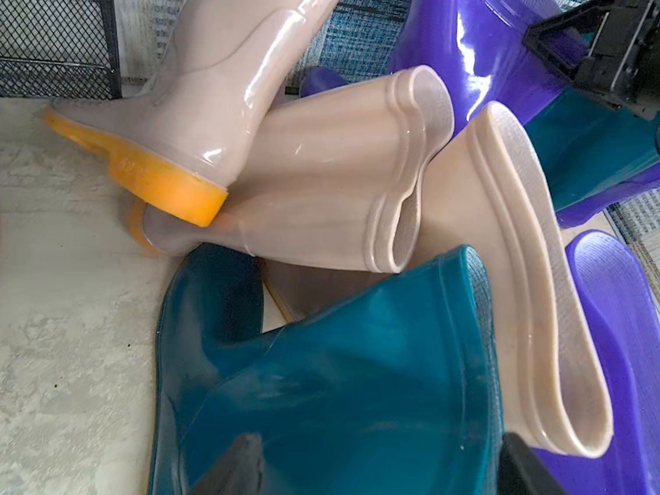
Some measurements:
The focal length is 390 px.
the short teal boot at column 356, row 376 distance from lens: 21.5 centimetres
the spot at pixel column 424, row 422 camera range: 17.5 centimetres
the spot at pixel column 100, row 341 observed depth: 35.8 centimetres
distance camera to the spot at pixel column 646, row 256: 67.6 centimetres
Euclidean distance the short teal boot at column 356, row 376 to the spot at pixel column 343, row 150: 14.4 centimetres
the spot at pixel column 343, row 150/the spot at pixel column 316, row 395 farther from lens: the spot at pixel column 343, row 150
